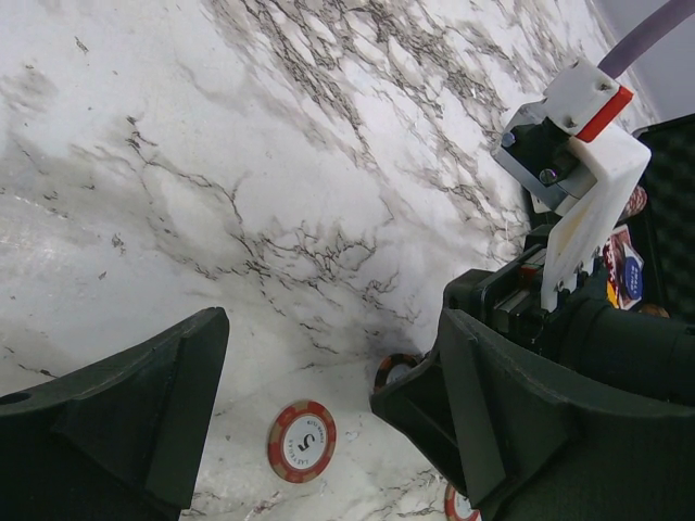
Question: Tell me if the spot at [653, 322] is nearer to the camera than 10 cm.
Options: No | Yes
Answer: No

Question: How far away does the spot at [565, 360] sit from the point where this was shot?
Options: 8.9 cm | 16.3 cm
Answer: 16.3 cm

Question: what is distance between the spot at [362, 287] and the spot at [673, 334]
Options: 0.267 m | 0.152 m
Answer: 0.152 m

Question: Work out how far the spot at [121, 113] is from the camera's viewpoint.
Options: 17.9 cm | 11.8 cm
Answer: 17.9 cm

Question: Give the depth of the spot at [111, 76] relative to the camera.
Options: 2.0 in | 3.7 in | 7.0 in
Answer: 7.0 in

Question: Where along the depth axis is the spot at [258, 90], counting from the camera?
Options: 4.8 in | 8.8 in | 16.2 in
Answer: 8.8 in

